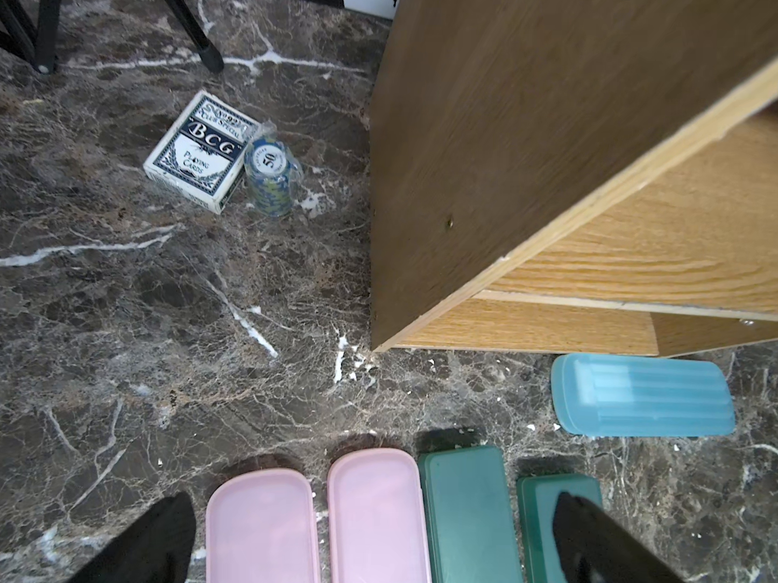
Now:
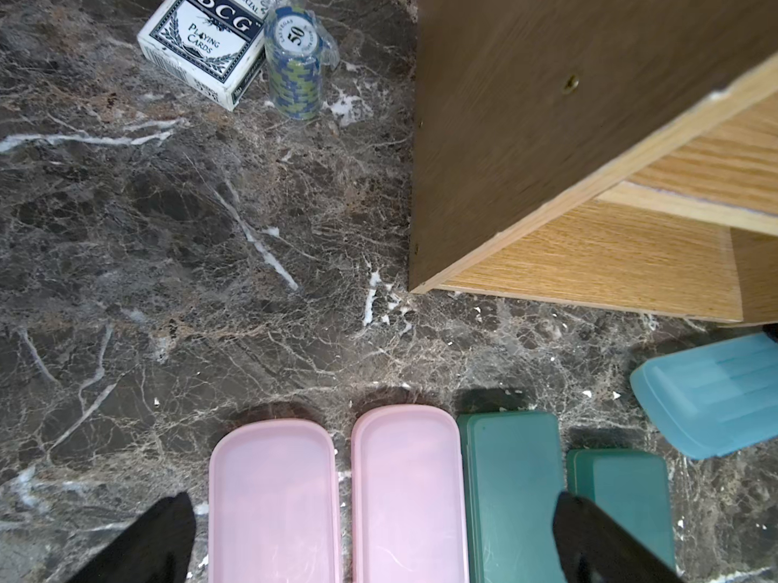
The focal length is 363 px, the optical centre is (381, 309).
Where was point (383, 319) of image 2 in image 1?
[351, 376]
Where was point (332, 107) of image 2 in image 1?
[302, 204]
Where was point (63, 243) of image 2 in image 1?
[81, 333]
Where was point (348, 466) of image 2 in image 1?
[325, 506]
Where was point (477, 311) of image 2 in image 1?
[431, 362]
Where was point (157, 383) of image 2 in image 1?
[160, 446]
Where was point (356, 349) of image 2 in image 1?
[329, 404]
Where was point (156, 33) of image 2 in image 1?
[158, 161]
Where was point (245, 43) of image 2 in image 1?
[229, 162]
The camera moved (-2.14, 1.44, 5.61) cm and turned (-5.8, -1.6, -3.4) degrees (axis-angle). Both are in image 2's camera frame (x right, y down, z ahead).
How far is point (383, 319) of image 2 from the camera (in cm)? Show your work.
Same point in image 1: (351, 376)
Lens distortion: small
Corrected for the turn = (351, 376) rotated by (5.8, 1.6, 3.4) degrees = (359, 337)
Disparity in x = 359 - 383 = -24 px
Pixels from centre = 359 - 381 = -22 px
Depth = (focal length * move right - pixels from centre * move ahead) / disparity = (363 * (-2.14) - (-22) * 5.61) / (-24) = (-776.82 - (-123.42)) / (-24) = -653.4 / (-24) = 27.2 cm
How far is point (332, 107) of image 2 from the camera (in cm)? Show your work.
Same point in image 1: (302, 204)
Lens distortion: small, but non-square pixels can throw off triangulation
Depth by eye ≈ 28.7 cm
